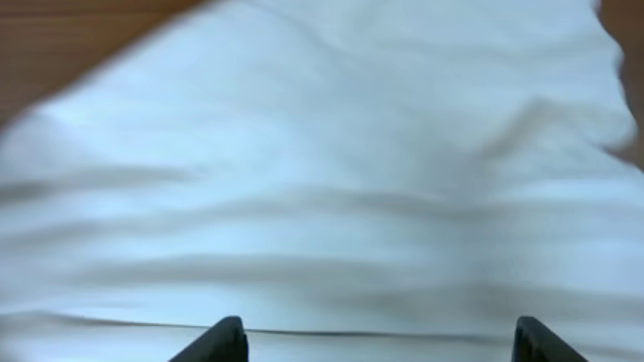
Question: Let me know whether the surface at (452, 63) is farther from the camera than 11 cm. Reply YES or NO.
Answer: YES

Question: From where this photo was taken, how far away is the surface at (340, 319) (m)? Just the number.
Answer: 0.235

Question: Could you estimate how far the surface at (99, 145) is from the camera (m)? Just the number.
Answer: 0.213

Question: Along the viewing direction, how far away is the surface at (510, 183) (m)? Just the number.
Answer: 0.262

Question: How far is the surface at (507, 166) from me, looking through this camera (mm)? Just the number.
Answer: 262

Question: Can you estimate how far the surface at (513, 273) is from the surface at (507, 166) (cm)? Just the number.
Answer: 5.7

